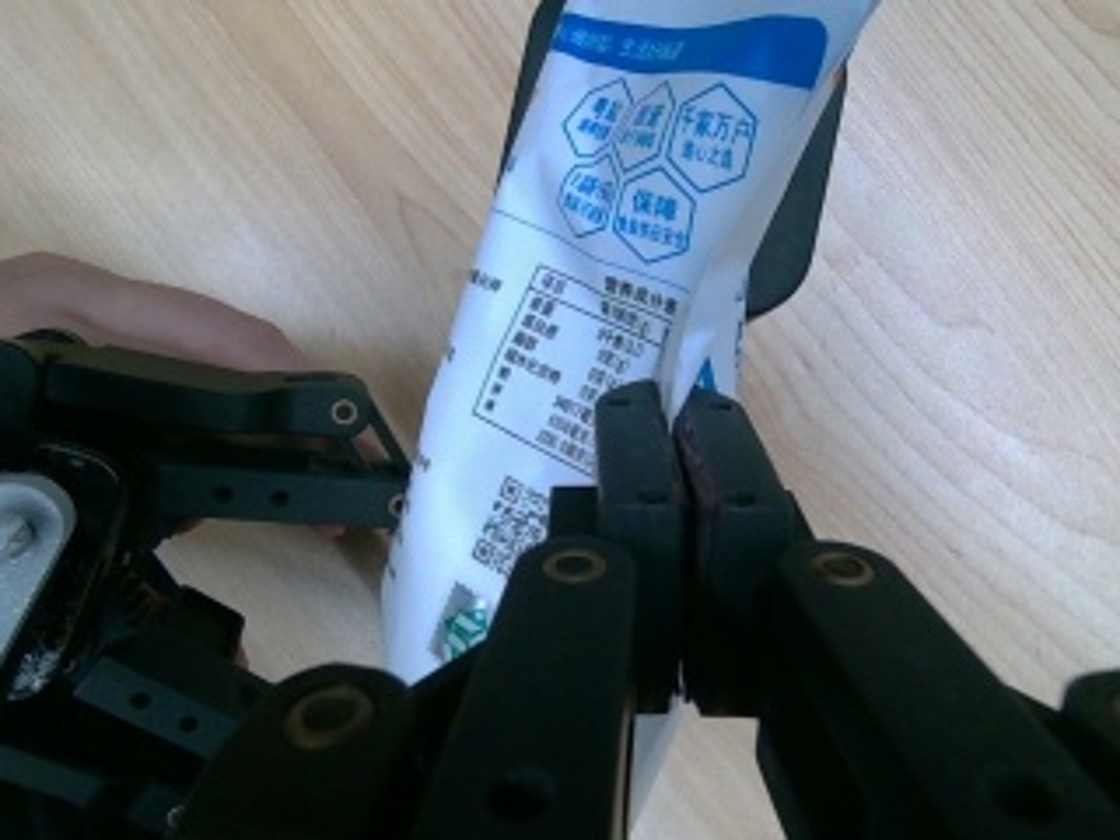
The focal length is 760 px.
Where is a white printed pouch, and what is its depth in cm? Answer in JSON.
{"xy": [631, 264], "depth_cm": 11.6}
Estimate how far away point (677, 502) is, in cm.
8.2
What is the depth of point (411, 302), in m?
0.253
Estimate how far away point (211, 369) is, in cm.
14.6
